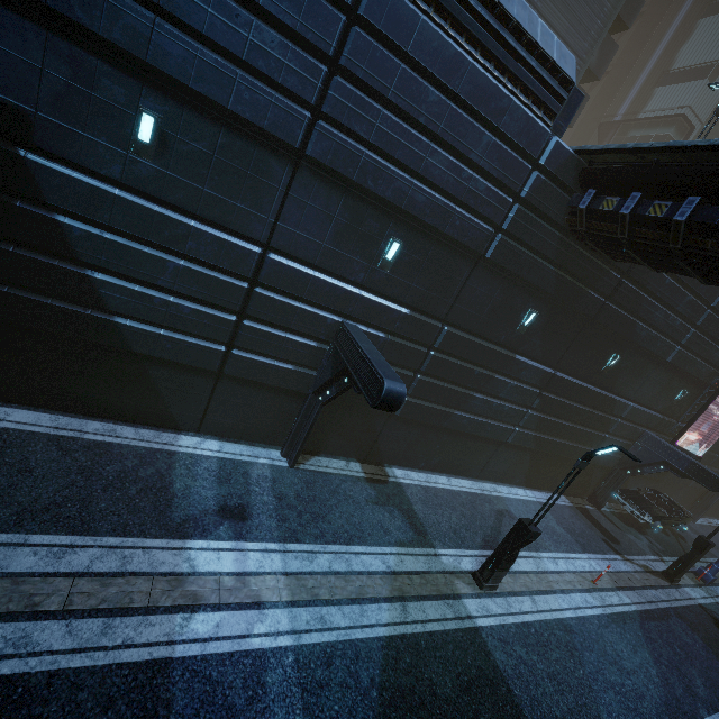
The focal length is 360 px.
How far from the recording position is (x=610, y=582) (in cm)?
1380

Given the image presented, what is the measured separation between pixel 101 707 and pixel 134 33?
1100 centimetres

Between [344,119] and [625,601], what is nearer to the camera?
[344,119]

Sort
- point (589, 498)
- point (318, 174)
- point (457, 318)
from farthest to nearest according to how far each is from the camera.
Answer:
point (589, 498), point (457, 318), point (318, 174)

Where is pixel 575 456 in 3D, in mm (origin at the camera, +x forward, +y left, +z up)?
(17703, -10650, -4785)

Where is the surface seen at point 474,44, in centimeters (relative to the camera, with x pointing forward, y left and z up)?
(889, -285, 779)

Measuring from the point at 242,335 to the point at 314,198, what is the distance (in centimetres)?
400

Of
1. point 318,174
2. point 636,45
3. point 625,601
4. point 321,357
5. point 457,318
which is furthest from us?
point 636,45

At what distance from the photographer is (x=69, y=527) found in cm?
704

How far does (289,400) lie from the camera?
11.4 metres

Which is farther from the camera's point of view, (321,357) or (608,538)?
(608,538)

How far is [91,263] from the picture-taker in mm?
7930

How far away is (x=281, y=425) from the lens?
11727 millimetres

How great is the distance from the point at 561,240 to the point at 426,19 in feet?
23.6

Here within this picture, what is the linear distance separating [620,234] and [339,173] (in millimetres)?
7576

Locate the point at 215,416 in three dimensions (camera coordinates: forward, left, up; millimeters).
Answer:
(10828, 4348, -1709)

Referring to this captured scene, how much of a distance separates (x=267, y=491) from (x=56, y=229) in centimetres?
789

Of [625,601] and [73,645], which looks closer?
[73,645]

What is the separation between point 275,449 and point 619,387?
1552 cm

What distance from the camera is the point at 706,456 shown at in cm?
2236

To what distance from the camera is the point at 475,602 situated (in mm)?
9977

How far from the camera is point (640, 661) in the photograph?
10812mm

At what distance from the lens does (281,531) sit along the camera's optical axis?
9.16 metres
